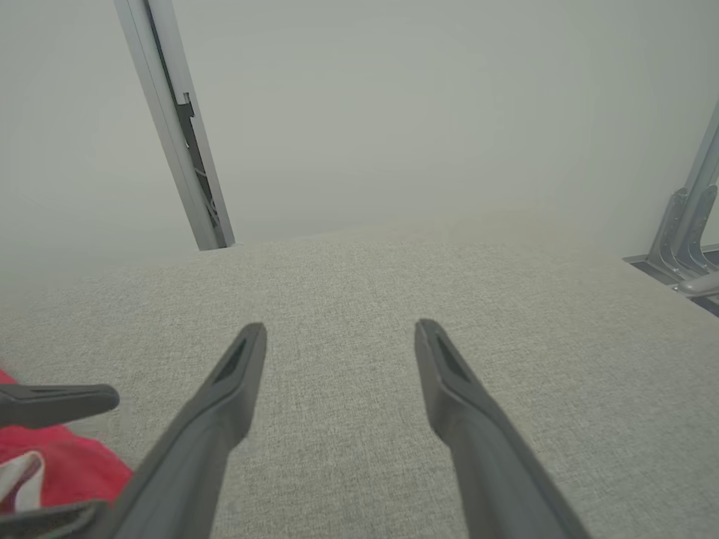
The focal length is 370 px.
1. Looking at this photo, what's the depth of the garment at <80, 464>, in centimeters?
13.7 centimeters.
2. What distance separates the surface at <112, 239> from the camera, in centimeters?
64.2 centimeters.
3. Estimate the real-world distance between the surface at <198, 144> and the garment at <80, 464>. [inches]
22.6 inches.
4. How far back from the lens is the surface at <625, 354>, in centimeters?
23.0 centimeters.
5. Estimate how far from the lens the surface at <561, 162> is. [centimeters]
73.5 centimeters.
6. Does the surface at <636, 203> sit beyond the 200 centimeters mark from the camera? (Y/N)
N.
